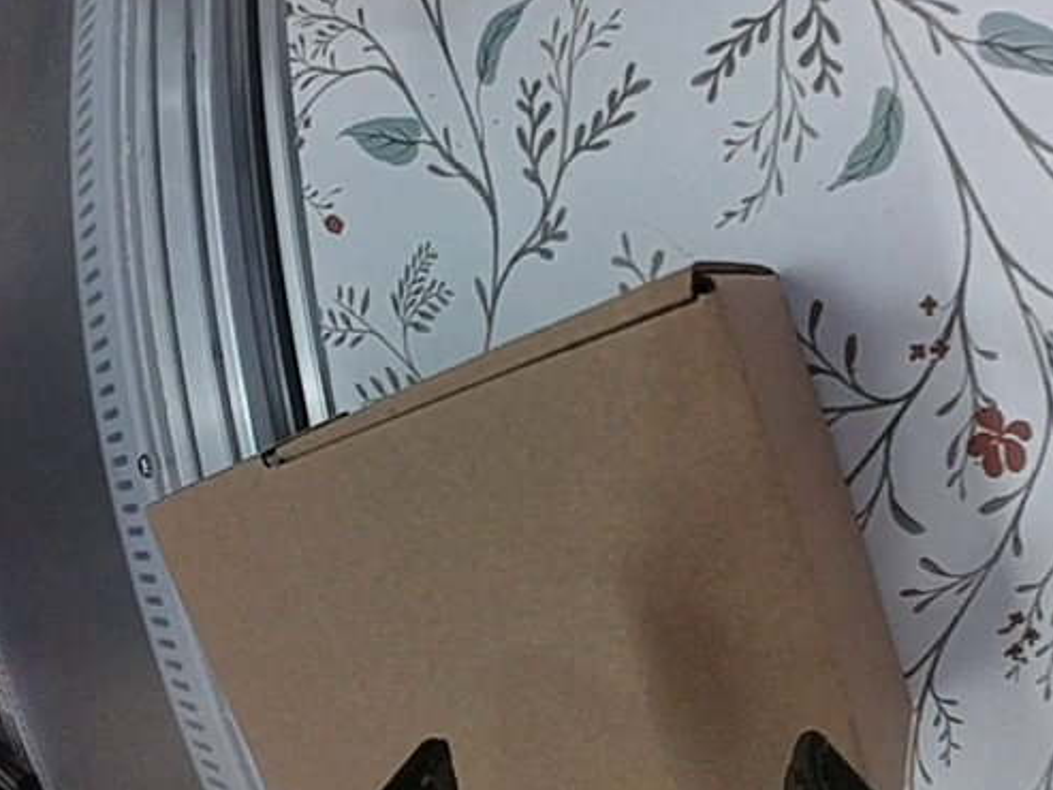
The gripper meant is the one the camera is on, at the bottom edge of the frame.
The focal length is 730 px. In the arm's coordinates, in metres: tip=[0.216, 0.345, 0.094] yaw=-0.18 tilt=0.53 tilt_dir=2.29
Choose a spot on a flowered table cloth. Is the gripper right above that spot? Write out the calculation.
Flowered table cloth: at (981, 112)
Spot straight below the gripper: (679, 696)
Gap right in the picture: about 0.052 m
Gap up in the picture: about 0.108 m
Picture right, in the arm's axes = (cos(yaw), sin(yaw)) = (cos(-0.18), sin(-0.18)) = (0.984, -0.179)
Picture up, in the arm's axes = (-sin(yaw), cos(yaw)) = (0.179, 0.984)
Move = gap right * picture right + gap up * picture up = 0.052 * (0.984, -0.179) + 0.108 * (0.179, 0.984) = (0.070, 0.097) m
Goal = tip + move = (0.216, 0.345) + (0.070, 0.097) = (0.286, 0.442) m
Length of the move = sqrt(0.070^2 + 0.097^2) = 0.120 m
Lined up (within 0.02 m)? 0.120 >= 0.02, so no
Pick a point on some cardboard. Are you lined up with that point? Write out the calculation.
Cardboard: at (573, 560)
Spot straight below the gripper: (679, 696)
Gap right in the picture: about -0.017 m
Gap up in the picture: about 0.023 m
Picture right, in the arm's axes = (cos(yaw), sin(yaw)) = (cos(-0.18), sin(-0.18)) = (0.984, -0.179)
Picture up, in the arm's axes = (-sin(yaw), cos(yaw)) = (0.179, 0.984)
Move = gap right * picture right + gap up * picture up = -0.017 * (0.984, -0.179) + 0.023 * (0.179, 0.984) = (-0.013, 0.026) m
Goal = tip + move = (0.216, 0.345) + (-0.013, 0.026) = (0.203, 0.371) m
Length of the move = sqrt((-0.013)^2 + 0.026^2) = 0.029 m
Lined up (within 0.02 m)? 0.029 >= 0.02, so no
